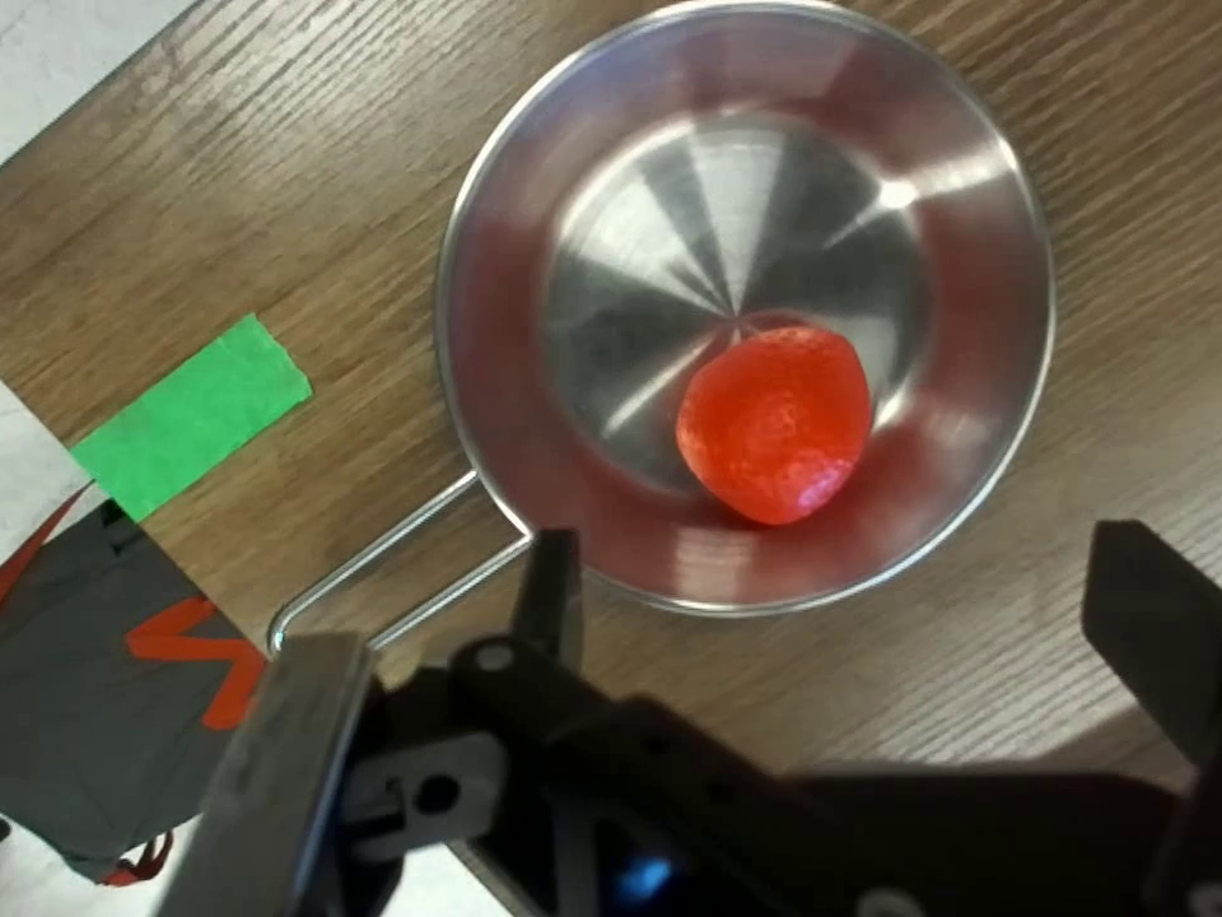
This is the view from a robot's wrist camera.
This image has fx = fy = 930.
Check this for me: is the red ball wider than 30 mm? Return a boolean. True
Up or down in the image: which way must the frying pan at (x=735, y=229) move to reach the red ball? Down
